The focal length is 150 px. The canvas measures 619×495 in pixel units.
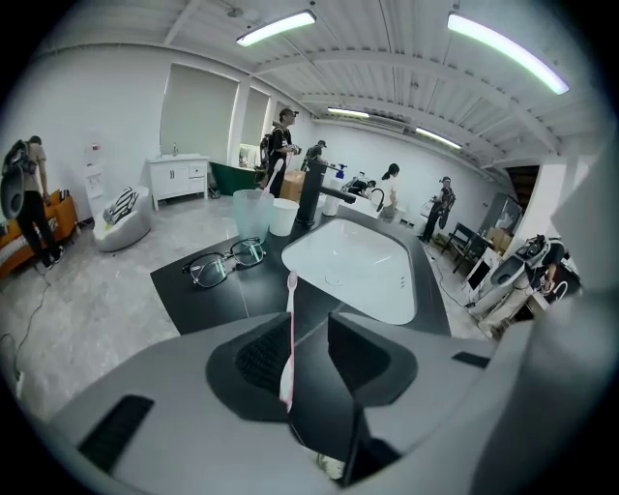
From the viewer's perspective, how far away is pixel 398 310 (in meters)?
0.24

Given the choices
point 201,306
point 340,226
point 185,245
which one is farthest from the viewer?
point 185,245

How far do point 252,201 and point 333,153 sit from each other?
5311mm

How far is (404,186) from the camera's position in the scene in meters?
3.81

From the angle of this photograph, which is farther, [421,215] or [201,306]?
[421,215]

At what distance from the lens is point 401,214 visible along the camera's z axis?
3.92 meters

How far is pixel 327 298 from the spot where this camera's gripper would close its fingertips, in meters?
0.12

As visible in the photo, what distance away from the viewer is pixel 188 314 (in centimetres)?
13.9

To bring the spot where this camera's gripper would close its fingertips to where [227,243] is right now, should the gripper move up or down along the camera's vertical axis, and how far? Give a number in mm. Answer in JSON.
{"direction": "up", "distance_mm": 53}

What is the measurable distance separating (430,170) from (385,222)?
4533mm

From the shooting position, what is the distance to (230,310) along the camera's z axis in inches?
6.44

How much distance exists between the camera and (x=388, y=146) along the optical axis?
11.877 ft

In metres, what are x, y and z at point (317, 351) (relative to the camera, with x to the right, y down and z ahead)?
(0.011, 0.126, 0.145)

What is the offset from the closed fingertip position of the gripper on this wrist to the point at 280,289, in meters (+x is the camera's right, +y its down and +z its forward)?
(-0.050, 0.018, 0.105)

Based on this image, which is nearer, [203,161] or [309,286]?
[309,286]

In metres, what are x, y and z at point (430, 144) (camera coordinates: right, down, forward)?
(3.521, -2.838, 2.955)

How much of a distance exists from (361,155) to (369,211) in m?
3.47

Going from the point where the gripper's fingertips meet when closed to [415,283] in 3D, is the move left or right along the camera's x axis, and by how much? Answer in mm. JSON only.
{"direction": "right", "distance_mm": 251}

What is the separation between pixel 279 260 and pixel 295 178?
3.22 m

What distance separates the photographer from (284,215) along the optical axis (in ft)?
1.03

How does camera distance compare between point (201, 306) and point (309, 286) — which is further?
point (309, 286)

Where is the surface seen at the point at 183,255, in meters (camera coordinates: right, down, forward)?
(-1.210, 0.124, 1.152)

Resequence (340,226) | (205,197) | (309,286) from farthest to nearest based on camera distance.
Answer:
(205,197), (340,226), (309,286)

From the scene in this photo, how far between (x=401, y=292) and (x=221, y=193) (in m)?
3.40

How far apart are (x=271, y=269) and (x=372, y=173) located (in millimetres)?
4990

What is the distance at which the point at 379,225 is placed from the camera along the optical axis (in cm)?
64.2

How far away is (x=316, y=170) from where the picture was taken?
363 millimetres
